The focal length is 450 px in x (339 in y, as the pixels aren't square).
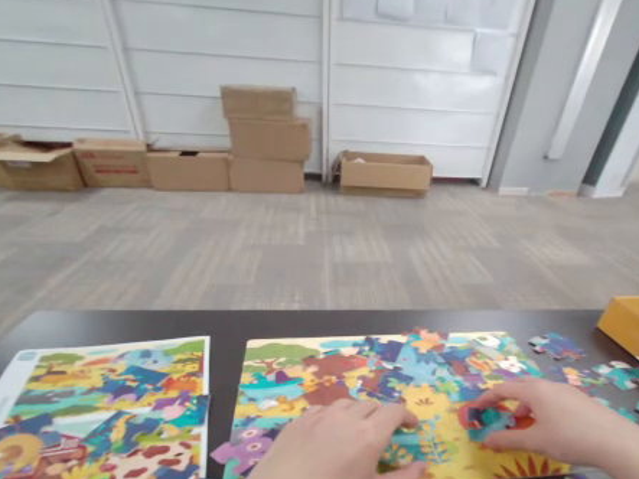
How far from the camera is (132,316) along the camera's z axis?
1587 millimetres

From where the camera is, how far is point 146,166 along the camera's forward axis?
294.6 centimetres

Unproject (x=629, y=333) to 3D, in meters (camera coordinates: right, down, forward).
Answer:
(0.362, 0.143, 0.464)

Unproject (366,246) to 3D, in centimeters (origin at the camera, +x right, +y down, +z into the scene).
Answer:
(22.4, 4.9, 208.2)

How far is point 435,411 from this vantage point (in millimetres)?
378

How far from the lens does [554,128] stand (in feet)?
9.11

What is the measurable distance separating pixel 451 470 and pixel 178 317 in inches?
56.76

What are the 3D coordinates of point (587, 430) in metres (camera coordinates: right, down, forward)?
(0.176, 0.166, 0.254)

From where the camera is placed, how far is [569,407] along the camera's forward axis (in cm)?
28.0

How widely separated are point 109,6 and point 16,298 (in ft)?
6.35

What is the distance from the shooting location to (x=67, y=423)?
1.263ft

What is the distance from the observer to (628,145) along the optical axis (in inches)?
115.74

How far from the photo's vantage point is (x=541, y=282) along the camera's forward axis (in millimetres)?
1792

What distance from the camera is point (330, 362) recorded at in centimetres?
45.6
